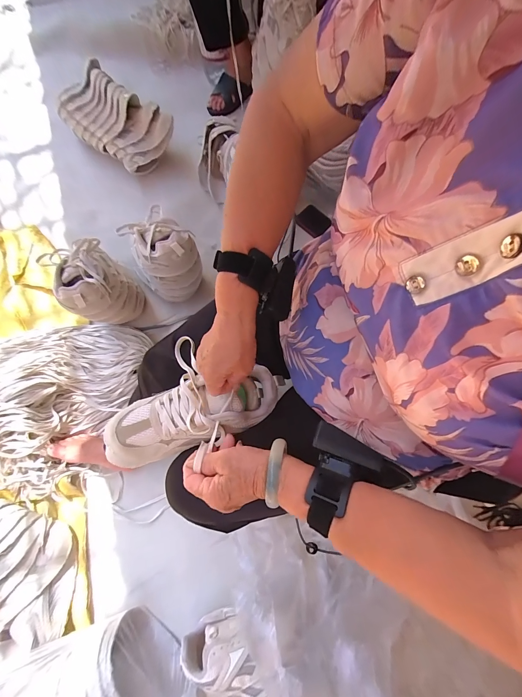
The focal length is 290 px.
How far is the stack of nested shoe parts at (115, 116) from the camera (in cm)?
95.3
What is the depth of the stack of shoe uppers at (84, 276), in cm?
72.2
